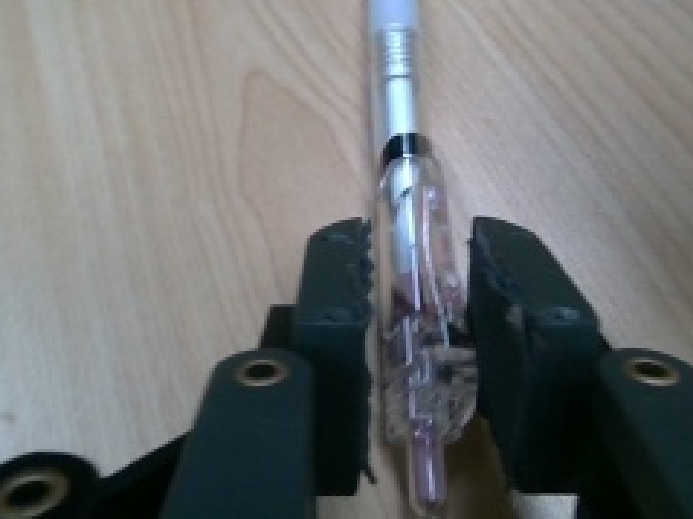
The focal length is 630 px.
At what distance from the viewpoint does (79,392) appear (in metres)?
0.112

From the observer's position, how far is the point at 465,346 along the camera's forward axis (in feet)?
0.294

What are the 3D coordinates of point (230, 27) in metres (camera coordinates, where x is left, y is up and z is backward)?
(0.028, 0.057, -0.153)

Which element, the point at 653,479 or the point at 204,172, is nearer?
the point at 653,479

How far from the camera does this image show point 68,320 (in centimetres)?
11.9

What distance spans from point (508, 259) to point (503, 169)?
49mm

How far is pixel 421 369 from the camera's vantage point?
0.087 metres

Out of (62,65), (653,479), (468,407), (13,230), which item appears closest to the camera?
(653,479)

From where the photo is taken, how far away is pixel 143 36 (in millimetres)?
154

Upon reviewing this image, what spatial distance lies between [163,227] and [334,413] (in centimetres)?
6.9

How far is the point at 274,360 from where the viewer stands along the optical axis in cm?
6.9

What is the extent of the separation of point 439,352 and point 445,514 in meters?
0.029

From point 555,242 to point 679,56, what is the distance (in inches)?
2.31

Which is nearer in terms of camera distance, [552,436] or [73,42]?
[552,436]

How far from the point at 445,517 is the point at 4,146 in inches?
4.72

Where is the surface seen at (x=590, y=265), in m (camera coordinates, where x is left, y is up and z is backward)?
(-0.045, -0.001, -0.115)

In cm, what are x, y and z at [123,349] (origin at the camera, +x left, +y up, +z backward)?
(4.0, -1.6, -11.6)

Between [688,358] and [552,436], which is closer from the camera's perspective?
[552,436]

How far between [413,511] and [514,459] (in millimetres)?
30

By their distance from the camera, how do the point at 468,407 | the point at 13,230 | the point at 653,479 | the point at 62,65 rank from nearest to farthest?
the point at 653,479
the point at 468,407
the point at 13,230
the point at 62,65

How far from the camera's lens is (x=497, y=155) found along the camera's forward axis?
12.8cm

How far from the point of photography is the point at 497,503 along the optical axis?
0.318ft

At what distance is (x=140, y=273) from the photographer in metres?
0.122
